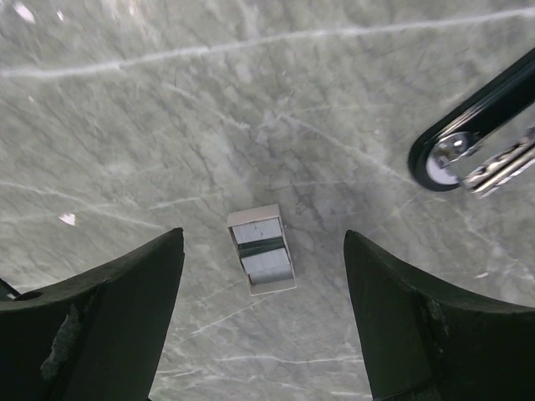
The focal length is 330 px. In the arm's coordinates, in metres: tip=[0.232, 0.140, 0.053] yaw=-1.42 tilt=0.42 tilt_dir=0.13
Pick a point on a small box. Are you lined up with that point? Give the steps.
Small box: pixel (255, 229)
Going straight down, the gripper lands at: (264, 197)
Gap right in the picture ~ -0.005 m
Gap up in the picture ~ -0.013 m
Picture right, in the arm's axes = (cos(yaw), sin(yaw)) = (cos(-1.42), sin(-1.42)) = (0.150, -0.989)
Picture up, in the arm's axes = (-sin(yaw), cos(yaw)) = (0.989, 0.150)
Move = gap right * picture right + gap up * picture up = -0.005 * (0.150, -0.989) + (-0.013) * (0.989, 0.150) = (-0.014, 0.003) m
Target = tip + move = (0.232, 0.140) + (-0.014, 0.003) = (0.218, 0.143) m
Distance to move = sqrt((-0.014)**2 + 0.003**2) = 0.014 m
Lined up (within 0.02 m)? 0.014 < 0.02, so yes
